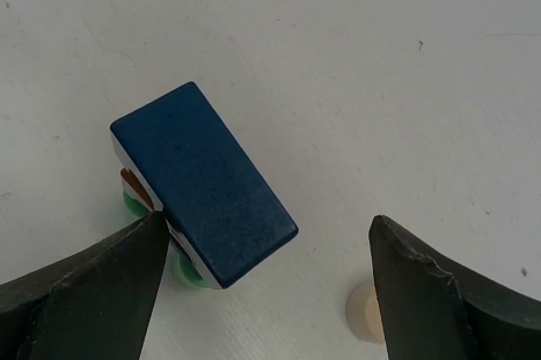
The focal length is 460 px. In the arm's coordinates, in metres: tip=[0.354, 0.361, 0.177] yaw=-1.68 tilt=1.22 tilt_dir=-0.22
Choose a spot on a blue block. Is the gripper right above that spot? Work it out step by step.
Blue block: pixel (203, 183)
Spot straight below the gripper: (267, 226)
Error right in the image ~ -0.023 m
Error up in the image ~ 0.009 m
Image right, in the arm's axes = (cos(yaw), sin(yaw)) = (cos(-1.68), sin(-1.68)) = (-0.109, -0.994)
Image up, in the arm's axes = (-sin(yaw), cos(yaw)) = (0.994, -0.109)
Move = error right * image right + error up * image up = -0.023 * (-0.109, -0.994) + 0.009 * (0.994, -0.109) = (0.011, 0.022) m
Goal = tip + move = (0.354, 0.361) + (0.011, 0.022) = (0.365, 0.383) m
Length of the move = sqrt(0.011**2 + 0.022**2) = 0.025 m
Lined up (within 0.02 m)? 0.025 >= 0.02, so no
